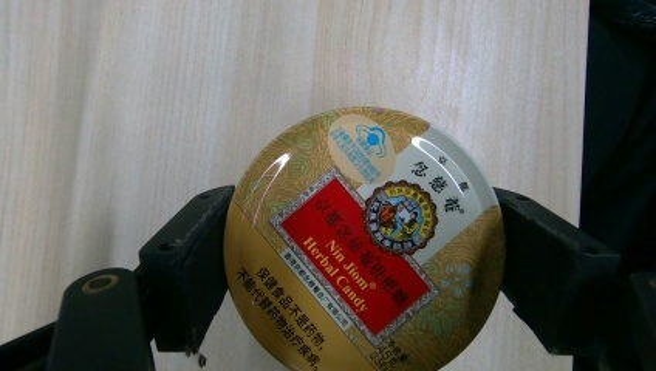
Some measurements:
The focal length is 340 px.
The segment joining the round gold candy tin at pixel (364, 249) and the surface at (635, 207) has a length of 0.21 m.
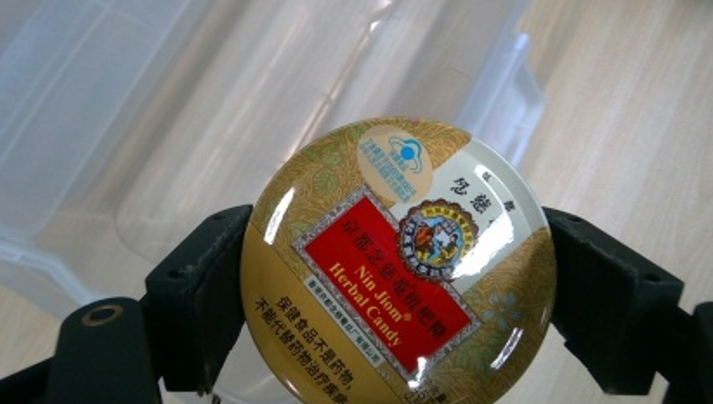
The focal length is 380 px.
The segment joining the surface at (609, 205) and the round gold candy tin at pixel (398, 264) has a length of 0.23 m.
